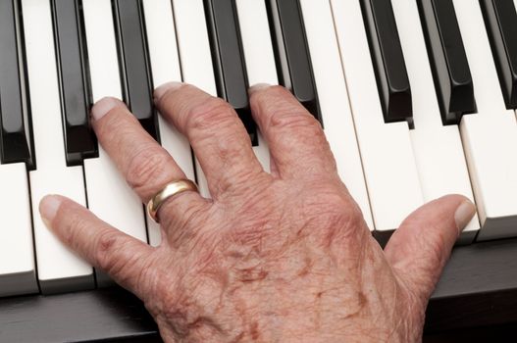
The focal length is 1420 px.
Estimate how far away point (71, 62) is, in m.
0.587
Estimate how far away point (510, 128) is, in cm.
59.8
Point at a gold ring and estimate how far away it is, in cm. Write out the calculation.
Pixel: (168, 194)
Edges: (147, 211), (190, 180)
Apparent size = sqrt((190 - 147)^2 + (211 - 180)^2) = 53 px
Actual size ≈ 2.1 cm
Distance from the camera = focal length * actual size / apparent size = 1420 * 2.1 / 53 = 56.3 cm
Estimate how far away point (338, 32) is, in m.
0.612
